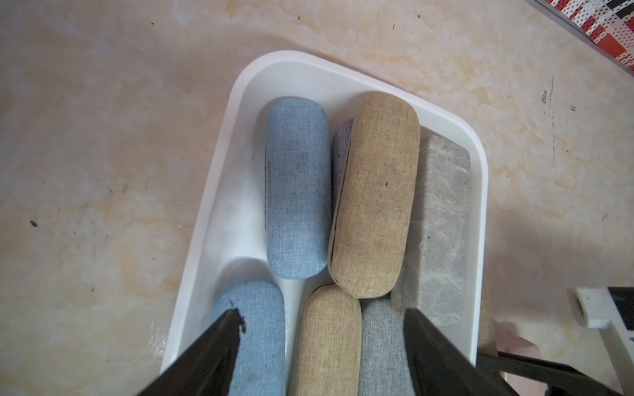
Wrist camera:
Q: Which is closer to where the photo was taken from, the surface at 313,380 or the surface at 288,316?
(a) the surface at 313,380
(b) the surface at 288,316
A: a
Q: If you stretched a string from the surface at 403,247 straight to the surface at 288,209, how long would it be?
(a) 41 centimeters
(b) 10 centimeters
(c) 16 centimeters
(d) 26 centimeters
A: b
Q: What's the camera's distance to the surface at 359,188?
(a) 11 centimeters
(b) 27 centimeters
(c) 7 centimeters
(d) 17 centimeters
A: d
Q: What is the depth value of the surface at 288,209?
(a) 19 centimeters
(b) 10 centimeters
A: a
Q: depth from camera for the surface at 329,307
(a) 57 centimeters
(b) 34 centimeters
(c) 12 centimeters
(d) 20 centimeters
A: d
